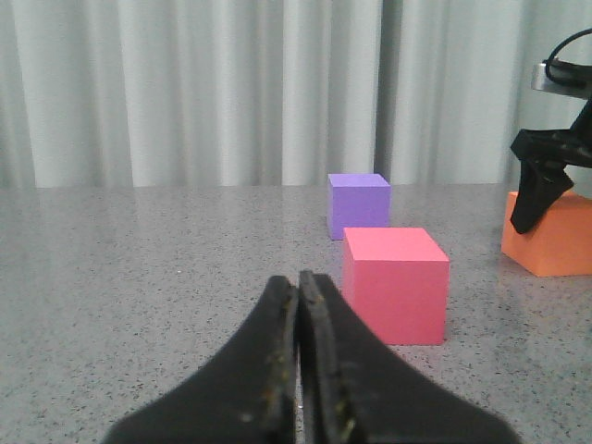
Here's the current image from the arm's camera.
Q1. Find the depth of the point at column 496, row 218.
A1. approx. 56.3 centimeters

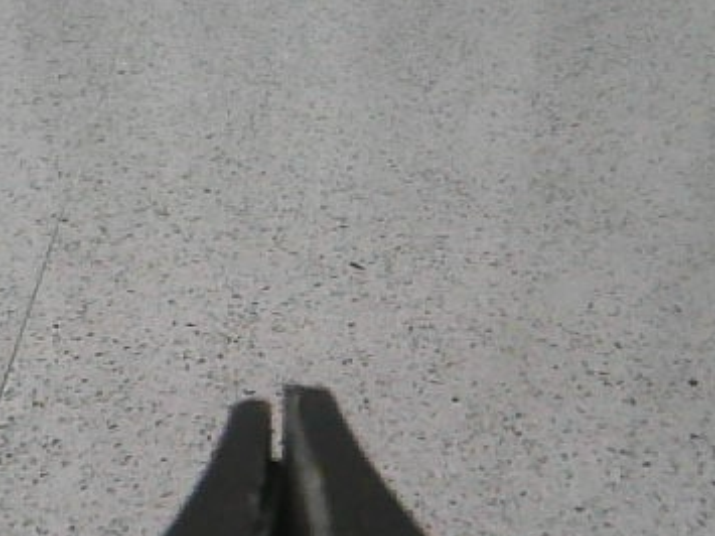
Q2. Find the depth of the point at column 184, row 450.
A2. approx. 32.1 centimeters

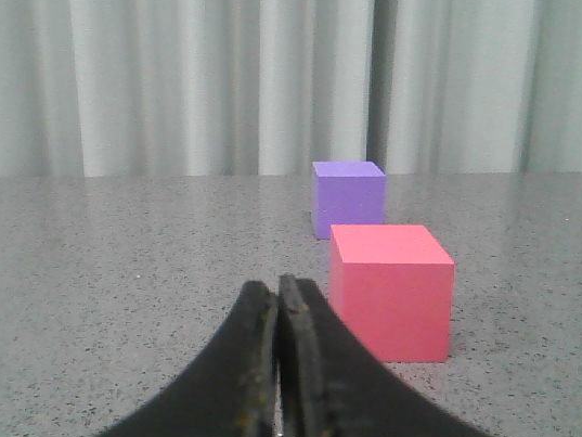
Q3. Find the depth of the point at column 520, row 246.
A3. approx. 48.0 centimeters

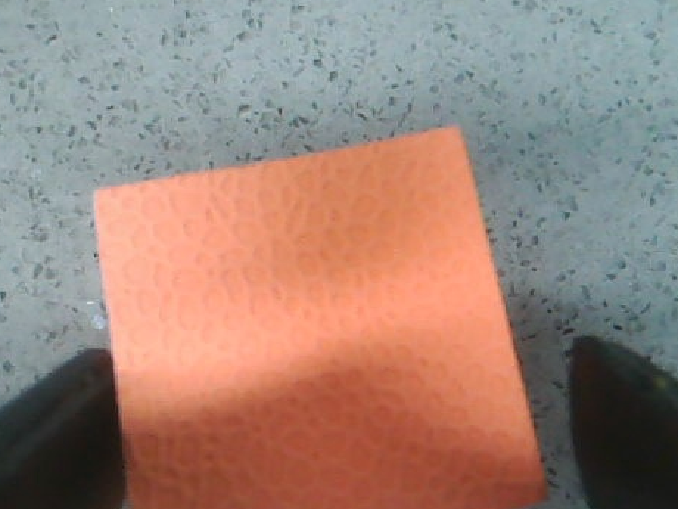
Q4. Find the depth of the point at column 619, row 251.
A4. approx. 17.3 centimeters

